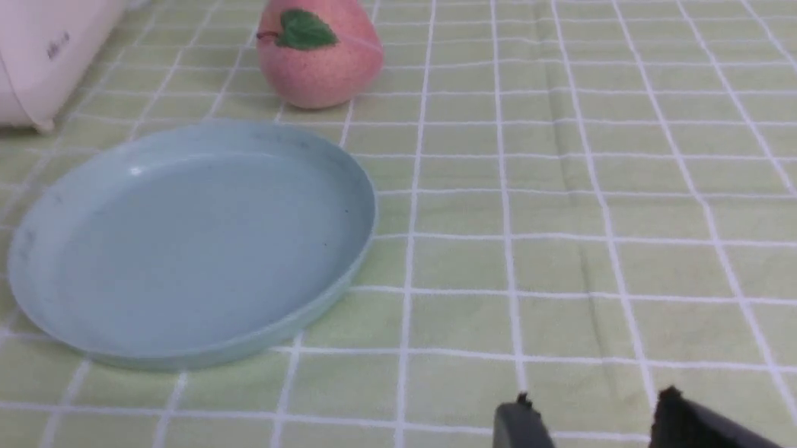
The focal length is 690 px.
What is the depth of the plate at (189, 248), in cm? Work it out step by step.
Real span ≈ 18.2 cm
Edges: (11, 287), (377, 207)
Apparent span = √((377 - 11)² + (287 - 207)²) = 375 px
Distance from the camera = focal length × real span / apparent span = 690 × 18.2 / 375 = 33.5 cm
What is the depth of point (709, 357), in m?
0.276
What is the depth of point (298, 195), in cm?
38.4
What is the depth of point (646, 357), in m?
0.280
